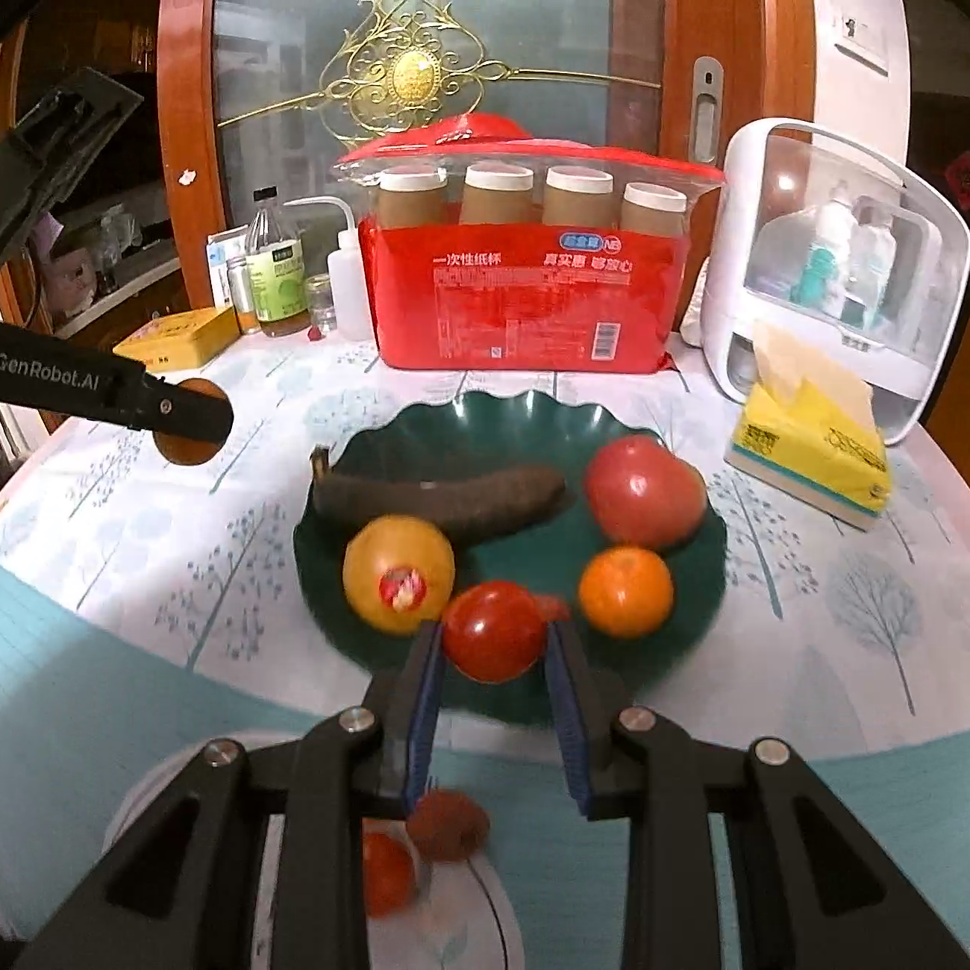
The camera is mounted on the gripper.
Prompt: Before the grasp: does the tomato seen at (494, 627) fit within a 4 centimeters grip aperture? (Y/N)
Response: Y

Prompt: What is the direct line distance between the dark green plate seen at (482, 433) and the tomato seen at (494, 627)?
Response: 22.9 centimeters

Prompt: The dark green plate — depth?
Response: 32.5 centimeters

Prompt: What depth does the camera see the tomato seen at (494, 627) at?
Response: 11.4 centimeters

